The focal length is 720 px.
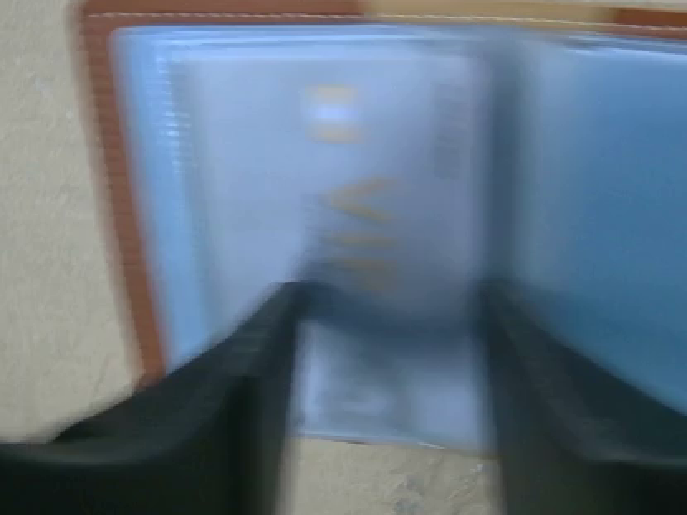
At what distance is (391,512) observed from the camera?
0.623 ft

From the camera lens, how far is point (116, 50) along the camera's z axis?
0.148 m

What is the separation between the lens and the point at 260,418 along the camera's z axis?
81 mm

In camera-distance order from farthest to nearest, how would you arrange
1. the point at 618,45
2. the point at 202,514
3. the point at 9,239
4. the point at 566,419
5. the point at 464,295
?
the point at 9,239 → the point at 464,295 → the point at 618,45 → the point at 566,419 → the point at 202,514

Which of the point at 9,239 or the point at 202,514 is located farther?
the point at 9,239

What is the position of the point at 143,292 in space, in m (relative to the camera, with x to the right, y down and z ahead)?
(-0.047, 0.008, 0.175)

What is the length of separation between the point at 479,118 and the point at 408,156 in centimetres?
1.5

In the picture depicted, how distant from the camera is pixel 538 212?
13.8cm

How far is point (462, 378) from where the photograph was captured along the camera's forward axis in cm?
15.9

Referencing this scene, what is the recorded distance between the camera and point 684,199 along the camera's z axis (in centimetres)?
13.0

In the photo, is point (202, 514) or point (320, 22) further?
point (320, 22)

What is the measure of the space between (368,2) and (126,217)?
0.074 meters

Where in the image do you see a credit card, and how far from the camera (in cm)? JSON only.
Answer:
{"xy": [361, 194], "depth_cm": 14.3}

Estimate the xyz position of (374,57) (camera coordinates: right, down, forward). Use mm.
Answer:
(6, -37, 130)

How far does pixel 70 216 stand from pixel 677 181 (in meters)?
0.133

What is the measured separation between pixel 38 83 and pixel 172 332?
6.3 centimetres

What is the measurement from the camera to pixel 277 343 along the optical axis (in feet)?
0.356

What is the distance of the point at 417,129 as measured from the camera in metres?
0.134
